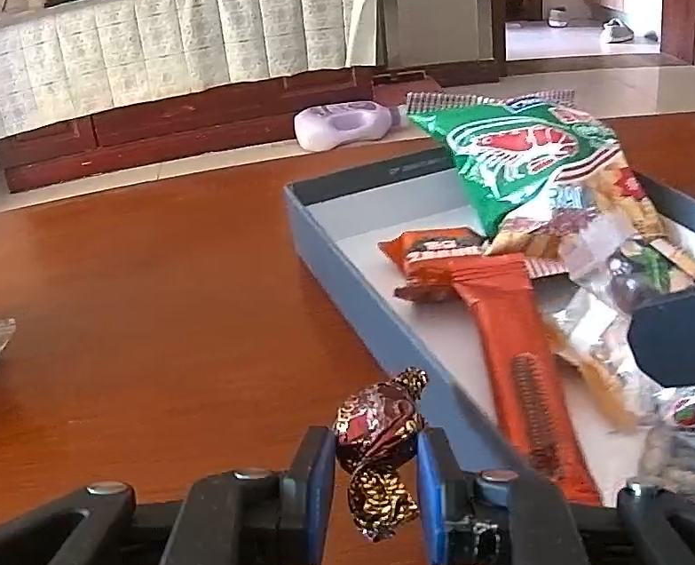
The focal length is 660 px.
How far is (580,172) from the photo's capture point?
300mm

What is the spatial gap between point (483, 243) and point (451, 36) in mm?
2111

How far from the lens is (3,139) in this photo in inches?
70.29

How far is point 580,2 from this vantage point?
3.403 m

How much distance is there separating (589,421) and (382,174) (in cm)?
20.0

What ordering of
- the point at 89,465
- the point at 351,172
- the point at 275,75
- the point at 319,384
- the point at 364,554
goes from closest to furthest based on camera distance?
the point at 364,554 < the point at 89,465 < the point at 319,384 < the point at 351,172 < the point at 275,75

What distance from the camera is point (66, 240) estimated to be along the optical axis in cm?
44.2

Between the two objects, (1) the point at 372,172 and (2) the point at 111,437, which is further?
(1) the point at 372,172

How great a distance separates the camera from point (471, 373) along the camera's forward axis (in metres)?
0.265

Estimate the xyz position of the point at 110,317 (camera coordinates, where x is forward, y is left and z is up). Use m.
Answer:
(0.347, 0.130, -0.019)

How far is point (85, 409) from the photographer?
283 millimetres

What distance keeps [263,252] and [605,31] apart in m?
3.085

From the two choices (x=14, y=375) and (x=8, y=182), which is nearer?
(x=14, y=375)

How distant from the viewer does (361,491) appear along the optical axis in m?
0.153

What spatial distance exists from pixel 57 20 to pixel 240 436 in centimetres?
176.8

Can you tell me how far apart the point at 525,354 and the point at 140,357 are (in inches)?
7.19

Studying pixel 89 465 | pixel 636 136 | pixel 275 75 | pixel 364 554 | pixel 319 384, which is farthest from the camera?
pixel 275 75

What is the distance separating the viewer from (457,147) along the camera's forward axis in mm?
326

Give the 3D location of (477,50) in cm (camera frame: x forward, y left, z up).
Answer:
(227.1, -46.7, 84.3)

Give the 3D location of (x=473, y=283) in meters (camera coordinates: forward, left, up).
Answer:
(0.285, -0.055, 0.000)

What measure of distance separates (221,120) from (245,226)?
5.112 ft

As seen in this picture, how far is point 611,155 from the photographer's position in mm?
314

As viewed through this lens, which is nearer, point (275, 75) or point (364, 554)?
point (364, 554)
